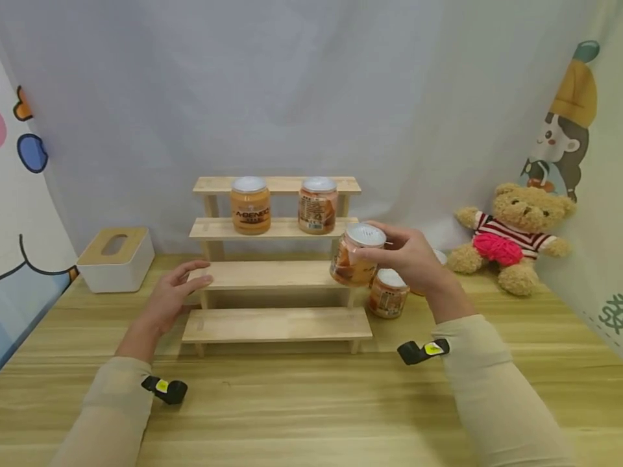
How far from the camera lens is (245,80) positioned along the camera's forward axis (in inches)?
24.77

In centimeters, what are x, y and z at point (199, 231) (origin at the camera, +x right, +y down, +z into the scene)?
(-19.1, -0.3, 55.5)

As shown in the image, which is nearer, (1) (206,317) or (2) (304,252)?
(1) (206,317)

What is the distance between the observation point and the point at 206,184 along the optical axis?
588 millimetres

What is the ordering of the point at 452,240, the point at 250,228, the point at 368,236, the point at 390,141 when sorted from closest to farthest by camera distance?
1. the point at 368,236
2. the point at 250,228
3. the point at 390,141
4. the point at 452,240

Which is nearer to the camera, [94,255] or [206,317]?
[206,317]

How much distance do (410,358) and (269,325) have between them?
219 millimetres

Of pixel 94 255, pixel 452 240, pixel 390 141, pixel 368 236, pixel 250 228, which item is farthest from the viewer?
pixel 452 240

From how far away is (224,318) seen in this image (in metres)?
0.540

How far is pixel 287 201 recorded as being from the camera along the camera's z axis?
763mm

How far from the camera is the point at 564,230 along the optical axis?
2.343 ft

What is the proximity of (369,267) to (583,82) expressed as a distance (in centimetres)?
59.1

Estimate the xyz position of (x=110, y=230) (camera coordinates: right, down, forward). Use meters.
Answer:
(-0.435, -0.007, 0.688)

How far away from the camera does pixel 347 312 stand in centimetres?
56.7

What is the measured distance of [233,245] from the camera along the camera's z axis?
0.819 meters

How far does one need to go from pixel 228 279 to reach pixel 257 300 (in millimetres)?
112

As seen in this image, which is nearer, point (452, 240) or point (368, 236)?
point (368, 236)

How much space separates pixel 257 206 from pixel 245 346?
262mm

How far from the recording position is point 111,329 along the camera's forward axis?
1.865 ft

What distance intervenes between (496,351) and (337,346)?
24.7 cm

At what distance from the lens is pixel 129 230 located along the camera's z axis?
0.684 m

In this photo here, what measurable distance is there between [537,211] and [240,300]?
627mm

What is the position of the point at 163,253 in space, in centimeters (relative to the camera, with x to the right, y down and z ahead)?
(-34.5, 5.1, 75.3)
